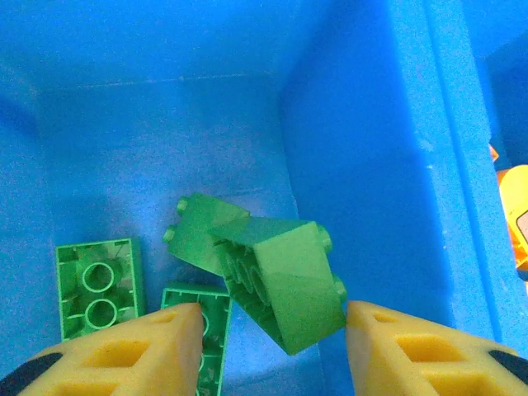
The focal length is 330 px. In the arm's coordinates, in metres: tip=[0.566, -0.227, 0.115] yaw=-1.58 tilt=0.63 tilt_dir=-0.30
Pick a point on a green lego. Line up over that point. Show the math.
Green lego: pixel (100, 275)
Where the gripper would land: (272, 320)
Offset right in the image: about -0.066 m
Offset up in the image: about 0.007 m
Image right, in the arm's axes = (cos(yaw), sin(yaw)) = (cos(-1.58), sin(-1.58)) = (-0.009, -1.000)
Image up, in the arm's axes = (-sin(yaw), cos(yaw)) = (1.000, -0.009)
Move = offset right * image right + offset up * image up = -0.066 * (-0.009, -1.000) + 0.007 * (1.000, -0.009) = (0.008, 0.066) m
New position = tip + move = (0.566, -0.227) + (0.008, 0.066) = (0.574, -0.161) m
Length of the move = sqrt(0.008^2 + 0.066^2) = 0.066 m
Lined up already (within 0.02 m)? 0.066 >= 0.02, so no
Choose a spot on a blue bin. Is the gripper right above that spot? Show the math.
Blue bin: pixel (336, 113)
Where the gripper would land: (272, 320)
Offset right in the image: about 0.025 m
Offset up in the image: about 0.068 m
Image right, in the arm's axes = (cos(yaw), sin(yaw)) = (cos(-1.58), sin(-1.58)) = (-0.009, -1.000)
Image up, in the arm's axes = (-sin(yaw), cos(yaw)) = (1.000, -0.009)
Move = offset right * image right + offset up * image up = 0.025 * (-0.009, -1.000) + 0.068 * (1.000, -0.009) = (0.068, -0.026) m
New position = tip + move = (0.566, -0.227) + (0.068, -0.026) = (0.634, -0.253) m
Length of the move = sqrt(0.068^2 + (-0.026)^2) = 0.073 m
Lined up (within 0.02 m)? 0.073 >= 0.02, so no
